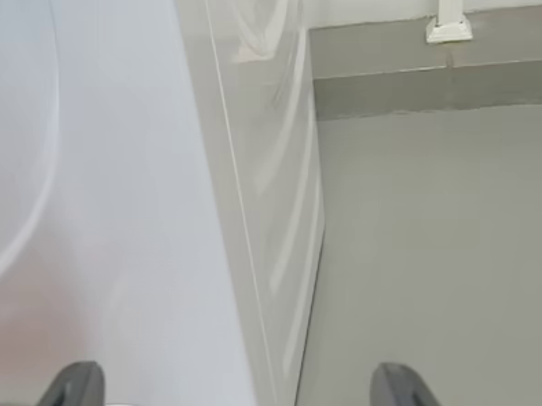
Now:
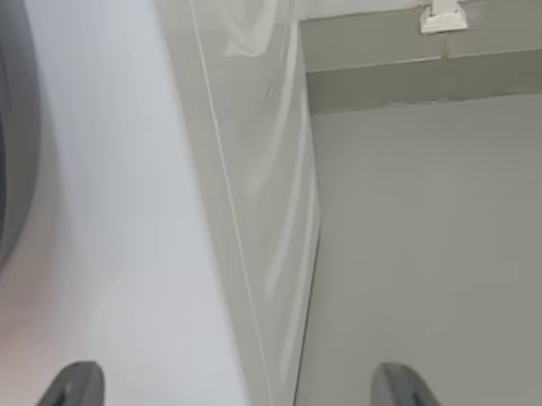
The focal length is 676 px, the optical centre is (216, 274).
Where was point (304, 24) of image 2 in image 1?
[313, 32]
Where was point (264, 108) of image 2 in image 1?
[273, 108]
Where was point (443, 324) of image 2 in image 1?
[443, 324]
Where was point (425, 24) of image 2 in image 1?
[431, 34]
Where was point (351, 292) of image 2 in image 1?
[354, 293]
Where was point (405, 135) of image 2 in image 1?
[409, 142]
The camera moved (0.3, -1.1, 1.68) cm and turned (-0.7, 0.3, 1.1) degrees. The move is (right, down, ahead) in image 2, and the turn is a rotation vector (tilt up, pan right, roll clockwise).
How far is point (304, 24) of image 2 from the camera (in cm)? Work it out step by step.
In image 1: (313, 32)
Lens distortion: small
Without the rotation = (313, 32) rotated by (0.7, -0.3, -1.1) degrees = (305, 21)
Disparity in y = 21 - 24 = -3 px, too small to triangulate
Depth by eye ≈ 115.7 cm
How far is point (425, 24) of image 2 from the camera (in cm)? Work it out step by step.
In image 1: (431, 34)
Lens distortion: small
Without the rotation = (431, 34) rotated by (0.7, -0.3, -1.1) degrees = (423, 21)
Disparity in y = 21 - 24 = -3 px, too small to triangulate
Depth by eye ≈ 104.0 cm
